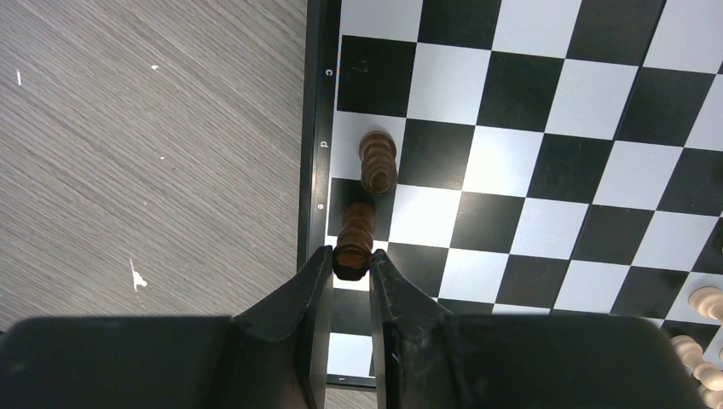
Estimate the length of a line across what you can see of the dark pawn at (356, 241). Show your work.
Physical size ≈ 1.4 cm
Edge pixels: (337, 238), (372, 244)
Size in the image = √((372 − 337)² + (244 − 238)²) = 36 px
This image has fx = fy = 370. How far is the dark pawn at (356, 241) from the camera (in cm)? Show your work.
Depth = focal length × physical size / size in the image = 370 × 1.4 / 36 = 14.4 cm
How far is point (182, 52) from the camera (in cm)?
17.4
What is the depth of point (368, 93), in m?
0.162
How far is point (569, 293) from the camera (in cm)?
19.9
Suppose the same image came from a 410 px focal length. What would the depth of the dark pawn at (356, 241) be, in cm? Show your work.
Depth = focal length × physical size / size in the image = 410 × 1.4 / 36 = 15.9 cm
